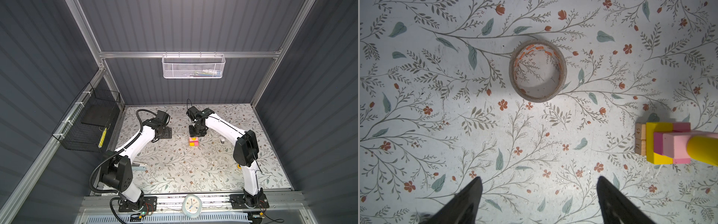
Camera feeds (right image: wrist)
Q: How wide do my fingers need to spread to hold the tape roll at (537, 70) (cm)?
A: 8.9 cm
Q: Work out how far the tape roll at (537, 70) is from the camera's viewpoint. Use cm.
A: 21.8 cm
